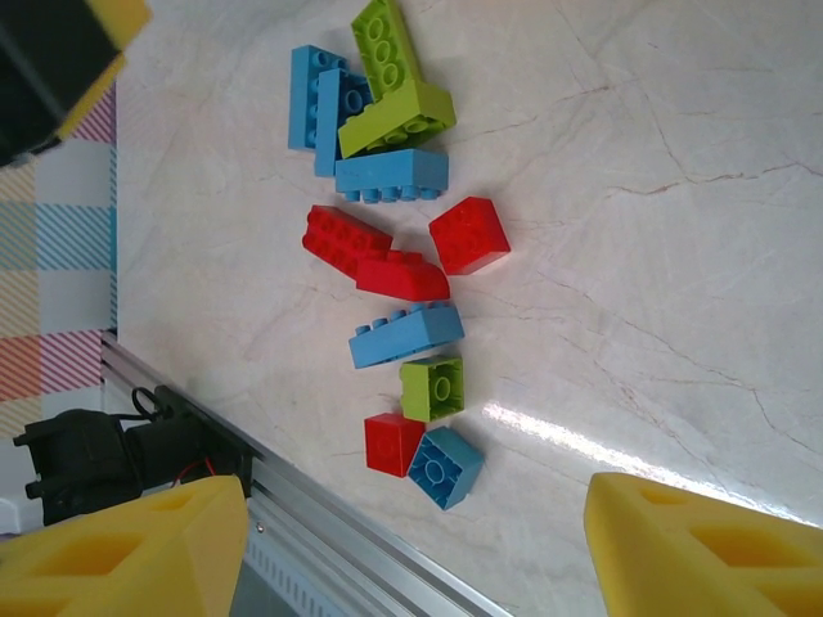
Input: Would the red lego at (467,234) have to move rightward in the image to sit directly above or below the red studded plastic brick at (338,237)?
Output: No.
Input: Sweeping your eyes across this photo in one direction, from which side, left or right, should you start so that the red lego at (467,234) is seen before the red studded plastic brick at (338,237)?
Output: Right.
